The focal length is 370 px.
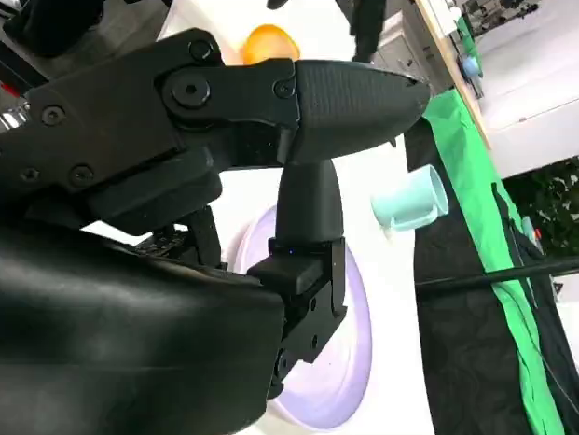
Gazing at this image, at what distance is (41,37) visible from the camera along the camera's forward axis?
0.864 m

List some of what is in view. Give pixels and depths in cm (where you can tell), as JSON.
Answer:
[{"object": "plate", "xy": [352, 330]}, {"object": "bread", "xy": [269, 41], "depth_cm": 38.6}, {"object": "mug", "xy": [412, 205]}]

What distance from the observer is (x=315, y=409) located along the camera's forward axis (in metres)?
0.272

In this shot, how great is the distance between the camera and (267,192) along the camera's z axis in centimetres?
34.0

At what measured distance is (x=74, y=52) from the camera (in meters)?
0.970
